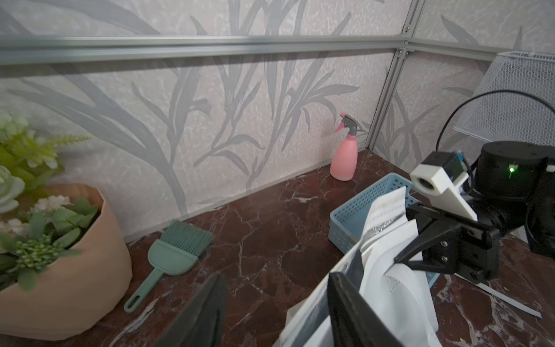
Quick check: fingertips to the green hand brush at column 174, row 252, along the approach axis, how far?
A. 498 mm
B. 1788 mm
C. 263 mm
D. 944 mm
C.
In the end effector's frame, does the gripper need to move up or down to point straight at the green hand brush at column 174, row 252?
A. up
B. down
B.
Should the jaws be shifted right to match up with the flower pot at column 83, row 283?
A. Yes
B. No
B.
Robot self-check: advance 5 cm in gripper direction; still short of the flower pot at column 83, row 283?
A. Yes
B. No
A.
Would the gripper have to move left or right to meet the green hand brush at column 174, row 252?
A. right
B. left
B.
